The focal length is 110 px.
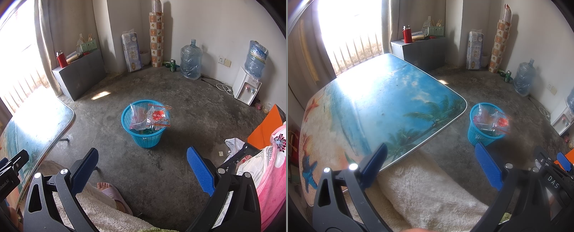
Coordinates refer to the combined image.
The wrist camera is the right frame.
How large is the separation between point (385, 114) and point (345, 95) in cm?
21.8

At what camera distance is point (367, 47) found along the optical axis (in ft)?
5.13

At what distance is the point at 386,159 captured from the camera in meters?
0.18

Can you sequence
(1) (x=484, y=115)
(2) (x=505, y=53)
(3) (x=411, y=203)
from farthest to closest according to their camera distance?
(2) (x=505, y=53)
(1) (x=484, y=115)
(3) (x=411, y=203)

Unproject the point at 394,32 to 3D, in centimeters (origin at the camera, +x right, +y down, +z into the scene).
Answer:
(-42.5, -93.2, 93.8)

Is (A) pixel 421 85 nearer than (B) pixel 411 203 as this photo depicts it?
No

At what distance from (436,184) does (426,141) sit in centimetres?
8.8

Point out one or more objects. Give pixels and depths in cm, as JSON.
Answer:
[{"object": "table", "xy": [374, 100], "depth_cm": 28.3}]

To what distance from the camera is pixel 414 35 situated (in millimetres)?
955

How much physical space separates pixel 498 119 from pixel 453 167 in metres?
0.38

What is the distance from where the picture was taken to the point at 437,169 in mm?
209

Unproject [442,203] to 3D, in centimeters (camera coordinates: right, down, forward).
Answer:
(2.0, 16.0, 14.7)

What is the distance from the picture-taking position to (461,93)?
40.08 inches

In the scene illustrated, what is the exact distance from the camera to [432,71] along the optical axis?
1266 millimetres

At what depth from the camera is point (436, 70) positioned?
4.194ft

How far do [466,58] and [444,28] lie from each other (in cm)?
49.7

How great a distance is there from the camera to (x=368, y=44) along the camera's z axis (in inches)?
61.03

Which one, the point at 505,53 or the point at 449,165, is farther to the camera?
the point at 505,53
